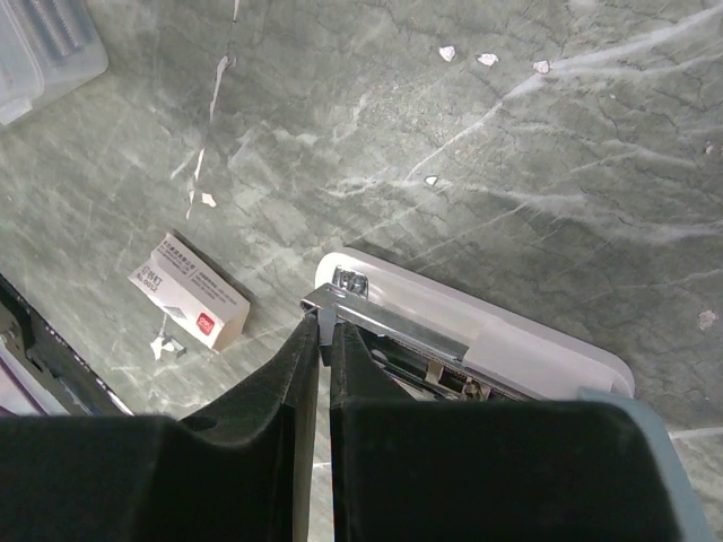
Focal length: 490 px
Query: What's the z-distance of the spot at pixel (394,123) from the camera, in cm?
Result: 14.4 cm
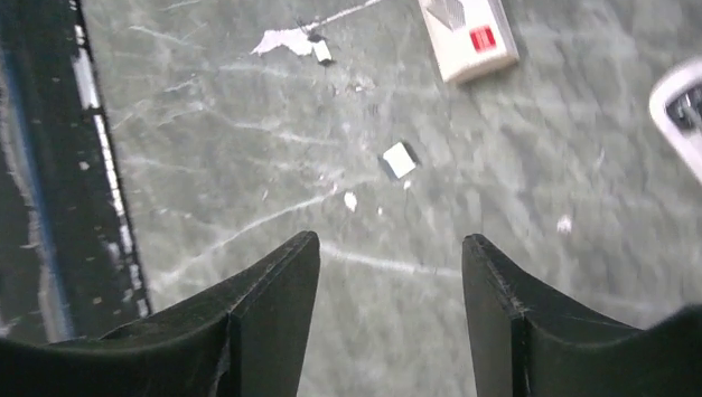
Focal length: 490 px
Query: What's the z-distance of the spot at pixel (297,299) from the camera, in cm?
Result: 12.3 cm
